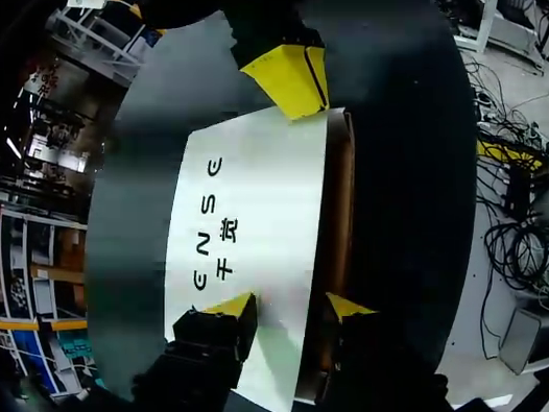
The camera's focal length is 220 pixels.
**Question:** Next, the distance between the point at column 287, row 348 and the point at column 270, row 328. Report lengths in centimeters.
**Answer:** About 1.4 cm apart.

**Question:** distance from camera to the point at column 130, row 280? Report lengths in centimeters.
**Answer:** I'd estimate 26.6 cm.

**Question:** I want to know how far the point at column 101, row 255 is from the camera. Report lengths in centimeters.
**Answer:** 33.7 cm from the camera.

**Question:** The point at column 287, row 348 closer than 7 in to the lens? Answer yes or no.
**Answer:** Yes

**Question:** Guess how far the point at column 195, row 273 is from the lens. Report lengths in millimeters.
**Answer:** About 137 mm.

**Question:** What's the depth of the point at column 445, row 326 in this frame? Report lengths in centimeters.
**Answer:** Around 10.3 cm.

